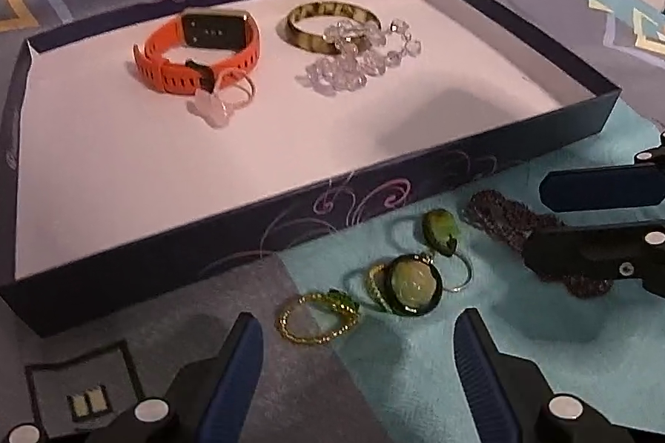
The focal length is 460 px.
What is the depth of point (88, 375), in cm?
12.2
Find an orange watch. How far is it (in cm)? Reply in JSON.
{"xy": [219, 30], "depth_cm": 24.2}
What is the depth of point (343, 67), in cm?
24.7
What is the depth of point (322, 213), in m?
0.157
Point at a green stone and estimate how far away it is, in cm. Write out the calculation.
Pixel: (412, 281)
Opposite edges: (413, 259), (413, 309)
Span in the image = 309 - 259 = 50 px
True span: about 1.7 cm
Depth = focal length * true span / span in the image = 460 * 1.7 / 50 = 15.6 cm
